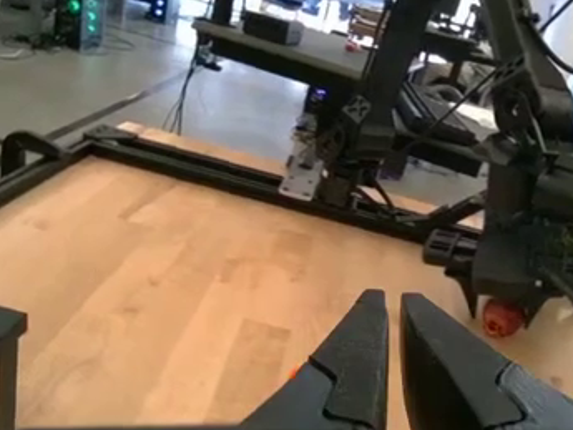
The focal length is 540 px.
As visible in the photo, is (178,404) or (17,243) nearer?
(178,404)

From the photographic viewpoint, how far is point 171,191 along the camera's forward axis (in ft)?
2.485

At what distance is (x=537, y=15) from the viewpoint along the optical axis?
541 millimetres

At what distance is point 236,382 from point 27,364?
16.0 centimetres

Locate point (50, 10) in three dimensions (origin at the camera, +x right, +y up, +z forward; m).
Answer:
(-2.005, 1.753, 4.812)

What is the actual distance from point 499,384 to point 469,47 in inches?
146.96

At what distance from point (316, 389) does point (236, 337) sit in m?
0.452

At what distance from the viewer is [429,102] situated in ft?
4.180

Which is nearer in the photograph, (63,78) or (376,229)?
(376,229)

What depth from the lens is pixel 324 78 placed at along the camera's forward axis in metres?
1.178

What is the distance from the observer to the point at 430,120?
3.652 feet

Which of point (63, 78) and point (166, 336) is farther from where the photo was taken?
point (63, 78)

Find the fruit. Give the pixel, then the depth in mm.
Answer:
[502,317], 590 mm

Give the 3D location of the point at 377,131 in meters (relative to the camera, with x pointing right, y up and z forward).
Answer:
(0.127, 0.115, 0.735)

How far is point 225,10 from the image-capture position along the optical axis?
1314 mm

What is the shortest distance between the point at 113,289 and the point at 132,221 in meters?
0.144

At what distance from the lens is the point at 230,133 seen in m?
3.599

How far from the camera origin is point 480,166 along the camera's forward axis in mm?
1118
